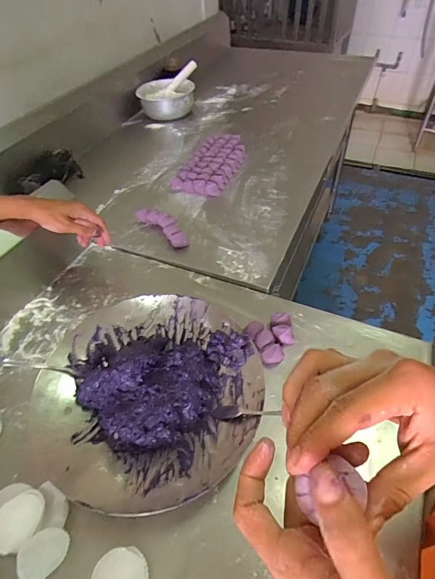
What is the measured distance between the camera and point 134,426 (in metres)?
0.469

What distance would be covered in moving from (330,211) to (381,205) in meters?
0.506

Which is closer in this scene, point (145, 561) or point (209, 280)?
point (145, 561)

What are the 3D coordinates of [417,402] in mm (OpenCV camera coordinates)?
(107, 61, 192)

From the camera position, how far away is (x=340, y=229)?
2.330 metres

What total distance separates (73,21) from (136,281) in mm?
1379

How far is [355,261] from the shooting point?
2.130 meters

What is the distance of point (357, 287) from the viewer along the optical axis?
6.357ft

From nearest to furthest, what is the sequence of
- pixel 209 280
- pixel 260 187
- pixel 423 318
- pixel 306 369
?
pixel 306 369 → pixel 209 280 → pixel 260 187 → pixel 423 318

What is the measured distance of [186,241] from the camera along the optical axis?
77.0cm

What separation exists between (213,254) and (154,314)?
0.692 feet

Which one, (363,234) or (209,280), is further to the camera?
(363,234)

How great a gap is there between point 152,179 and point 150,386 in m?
0.630

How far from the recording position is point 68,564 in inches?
15.89

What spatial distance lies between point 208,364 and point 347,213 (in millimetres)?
2202

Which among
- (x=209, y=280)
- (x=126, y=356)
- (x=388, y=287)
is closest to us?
(x=126, y=356)

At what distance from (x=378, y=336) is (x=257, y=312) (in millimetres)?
214

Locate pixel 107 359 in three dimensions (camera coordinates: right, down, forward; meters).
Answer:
(-0.172, 0.109, 0.562)

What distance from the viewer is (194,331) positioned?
58.9 cm

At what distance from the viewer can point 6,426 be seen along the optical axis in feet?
1.732

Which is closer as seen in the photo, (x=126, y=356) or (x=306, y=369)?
(x=306, y=369)

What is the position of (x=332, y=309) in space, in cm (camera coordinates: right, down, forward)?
(56.9, 9.7, 177.7)

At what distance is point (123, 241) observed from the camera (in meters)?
0.789
